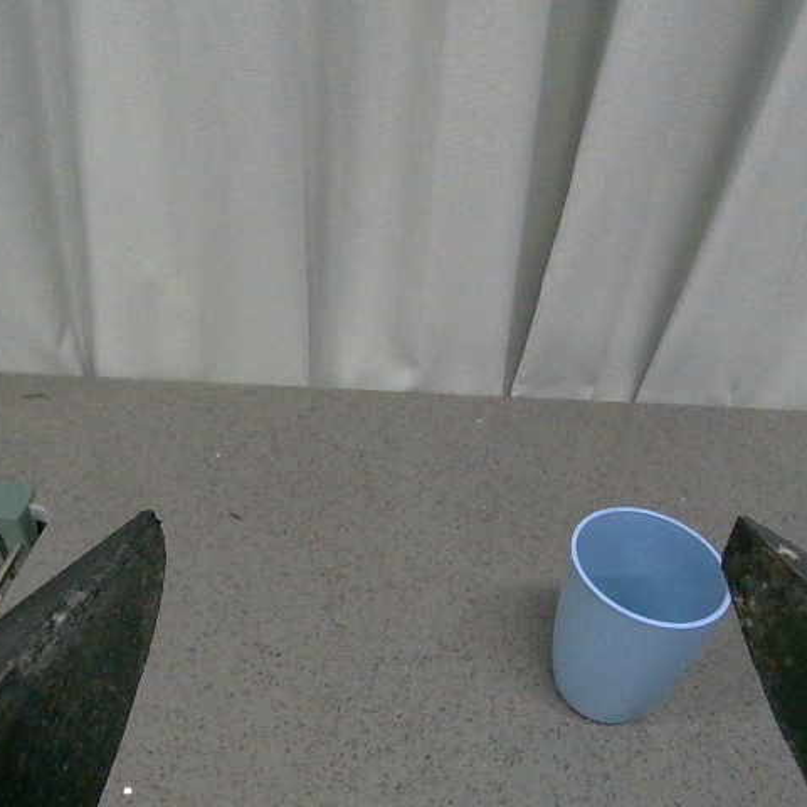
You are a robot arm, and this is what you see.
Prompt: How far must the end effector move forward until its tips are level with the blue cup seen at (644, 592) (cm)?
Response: 20.7 cm

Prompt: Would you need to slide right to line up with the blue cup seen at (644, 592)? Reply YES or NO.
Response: YES

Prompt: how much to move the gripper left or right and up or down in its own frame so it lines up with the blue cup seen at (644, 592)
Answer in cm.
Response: right 14.7 cm / down 21.5 cm

